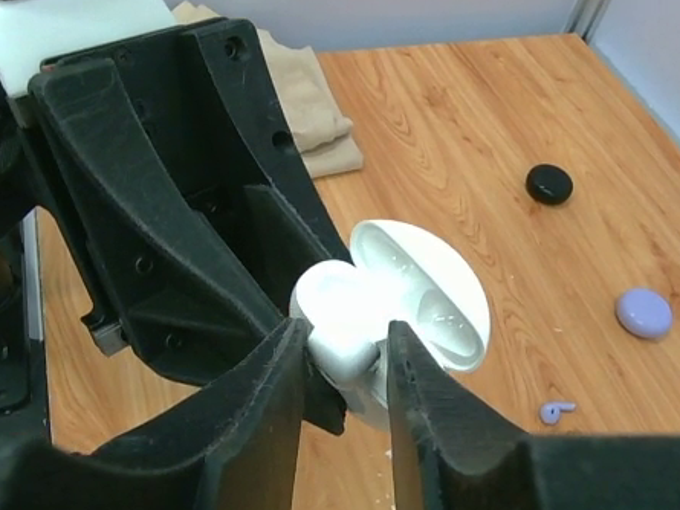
Prompt: From where the camera sits, does the spot at <197, 353> lie nearer than the spot at <272, 446>?
[A] Yes
[B] No
Response: B

Prompt: Camera distance of the spot at <472, 408>?
[A] 8.9 centimetres
[B] 5.1 centimetres
[C] 15.6 centimetres
Response: A

Prompt: depth of the spot at <52, 313>
[A] 21.9 centimetres
[B] 47.3 centimetres
Response: B

Prompt: In terms of depth, which comes first from the camera: the spot at <349, 333> or the spot at <454, 29>?
[A] the spot at <349, 333>
[B] the spot at <454, 29>
Response: A

Prompt: Can you tell how far the spot at <249, 368> is from the camera?
[A] 21.5 centimetres
[B] 11.0 centimetres
Response: B

Prompt: distance from the spot at <349, 333> to the spot at <454, 29>?
[A] 74.6 centimetres
[B] 123.3 centimetres
[C] 204.0 centimetres
[D] 45.1 centimetres
Response: A

Prompt: What's the 3D distance the spot at <249, 368> to the spot at <197, 353>?
[A] 14.7 centimetres
[B] 9.5 centimetres
Response: B

Prompt: how far away is the spot at <272, 446> from the spot at <472, 408>
[A] 16.0 centimetres
[B] 7.4 centimetres
[C] 3.4 centimetres
[D] 1.6 centimetres
Response: C

